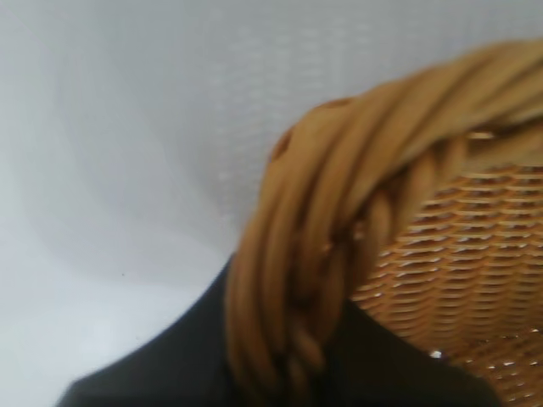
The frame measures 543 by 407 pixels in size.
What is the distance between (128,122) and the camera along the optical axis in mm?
178

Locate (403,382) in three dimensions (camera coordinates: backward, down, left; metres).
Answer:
(-0.057, 0.025, -0.016)

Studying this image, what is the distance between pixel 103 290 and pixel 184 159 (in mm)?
73

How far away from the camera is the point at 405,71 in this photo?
200 mm

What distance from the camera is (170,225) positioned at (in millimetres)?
200

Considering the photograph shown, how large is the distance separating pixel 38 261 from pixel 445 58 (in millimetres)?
202

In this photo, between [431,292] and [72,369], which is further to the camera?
[72,369]

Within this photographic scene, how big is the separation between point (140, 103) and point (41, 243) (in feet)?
0.242

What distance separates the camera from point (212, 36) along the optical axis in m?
0.175

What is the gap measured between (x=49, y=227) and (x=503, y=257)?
188mm

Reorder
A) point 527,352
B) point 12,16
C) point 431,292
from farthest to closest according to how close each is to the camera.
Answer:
1. point 527,352
2. point 431,292
3. point 12,16

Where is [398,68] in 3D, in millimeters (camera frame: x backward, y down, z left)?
(-199, -56, -55)

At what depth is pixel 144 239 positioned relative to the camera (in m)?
0.199

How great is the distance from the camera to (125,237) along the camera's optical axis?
0.196m

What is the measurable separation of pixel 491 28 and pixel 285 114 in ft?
0.337

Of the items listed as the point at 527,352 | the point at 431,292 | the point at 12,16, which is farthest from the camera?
the point at 527,352

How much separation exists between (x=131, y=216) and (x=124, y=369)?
138mm

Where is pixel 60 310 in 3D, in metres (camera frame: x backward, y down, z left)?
(-0.202, 0.054, 0.099)

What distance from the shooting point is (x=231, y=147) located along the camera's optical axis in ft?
0.635

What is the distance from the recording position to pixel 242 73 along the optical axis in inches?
7.19

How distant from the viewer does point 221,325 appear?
0.080 metres

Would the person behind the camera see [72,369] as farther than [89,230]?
Yes

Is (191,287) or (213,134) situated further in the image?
(191,287)
